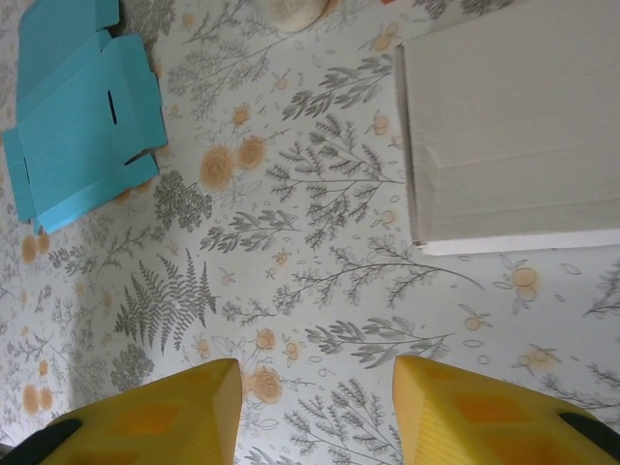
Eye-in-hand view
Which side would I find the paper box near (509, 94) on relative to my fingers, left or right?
Right!
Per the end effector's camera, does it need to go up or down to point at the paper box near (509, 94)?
Up from the camera's view.
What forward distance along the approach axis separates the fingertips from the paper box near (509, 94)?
About 158 mm along the axis.
